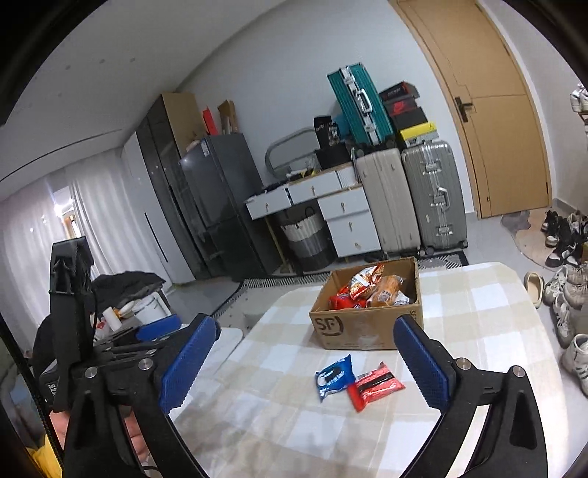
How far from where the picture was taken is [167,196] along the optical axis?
263.9 centimetres

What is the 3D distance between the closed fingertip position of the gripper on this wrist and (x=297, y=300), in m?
0.593

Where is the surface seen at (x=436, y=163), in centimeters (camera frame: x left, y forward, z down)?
(-90.3, 126.1, -62.5)

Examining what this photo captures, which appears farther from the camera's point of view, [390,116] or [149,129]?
[149,129]

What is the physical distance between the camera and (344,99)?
1397mm

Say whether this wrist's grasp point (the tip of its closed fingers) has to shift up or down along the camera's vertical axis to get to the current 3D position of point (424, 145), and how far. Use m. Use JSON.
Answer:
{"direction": "up", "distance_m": 0.804}

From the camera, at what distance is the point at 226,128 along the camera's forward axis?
7.507 feet

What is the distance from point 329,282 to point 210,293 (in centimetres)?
249.5

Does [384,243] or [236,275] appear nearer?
[384,243]

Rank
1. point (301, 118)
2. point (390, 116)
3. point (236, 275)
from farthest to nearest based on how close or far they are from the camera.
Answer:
1. point (236, 275)
2. point (301, 118)
3. point (390, 116)

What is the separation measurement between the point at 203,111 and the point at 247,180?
117.4 centimetres

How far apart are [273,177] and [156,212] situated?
6.471 ft

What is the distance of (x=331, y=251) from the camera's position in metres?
2.217

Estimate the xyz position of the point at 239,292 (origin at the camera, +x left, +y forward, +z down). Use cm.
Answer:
(70.8, 238.7, 40.3)

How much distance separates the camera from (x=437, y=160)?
1250 millimetres

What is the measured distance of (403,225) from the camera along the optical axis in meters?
1.618

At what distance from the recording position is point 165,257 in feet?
10.670

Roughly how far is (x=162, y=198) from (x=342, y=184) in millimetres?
2548

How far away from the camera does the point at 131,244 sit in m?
2.914

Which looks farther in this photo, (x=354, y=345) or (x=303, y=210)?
(x=303, y=210)

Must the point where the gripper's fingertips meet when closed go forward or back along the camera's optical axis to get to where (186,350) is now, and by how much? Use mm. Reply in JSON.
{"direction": "back", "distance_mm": 52}

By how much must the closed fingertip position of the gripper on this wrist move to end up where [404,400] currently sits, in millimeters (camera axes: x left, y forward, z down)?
(-160, 154, 198)

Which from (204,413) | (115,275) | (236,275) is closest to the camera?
(204,413)

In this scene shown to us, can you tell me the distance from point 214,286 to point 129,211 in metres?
2.076

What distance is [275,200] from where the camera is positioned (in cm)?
199.3

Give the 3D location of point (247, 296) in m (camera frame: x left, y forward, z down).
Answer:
(0.580, 2.214, 0.421)

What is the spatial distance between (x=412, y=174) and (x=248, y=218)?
5.345ft
